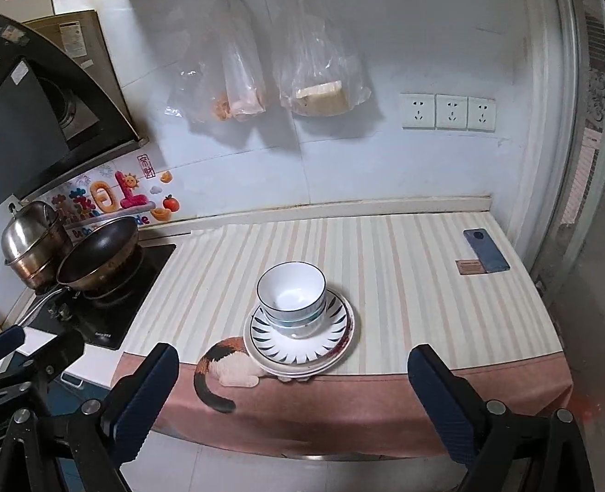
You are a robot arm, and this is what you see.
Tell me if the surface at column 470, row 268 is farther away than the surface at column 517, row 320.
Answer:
Yes.
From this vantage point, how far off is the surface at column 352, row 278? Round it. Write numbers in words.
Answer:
Sixty-two centimetres.
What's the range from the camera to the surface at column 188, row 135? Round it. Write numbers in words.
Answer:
Sixty-nine centimetres.
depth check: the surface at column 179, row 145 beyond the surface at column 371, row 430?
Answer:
Yes.
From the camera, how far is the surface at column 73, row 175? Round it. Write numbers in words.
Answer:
Sixty-seven centimetres.
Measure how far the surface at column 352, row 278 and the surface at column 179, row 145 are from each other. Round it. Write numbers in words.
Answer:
Fifty-eight centimetres.
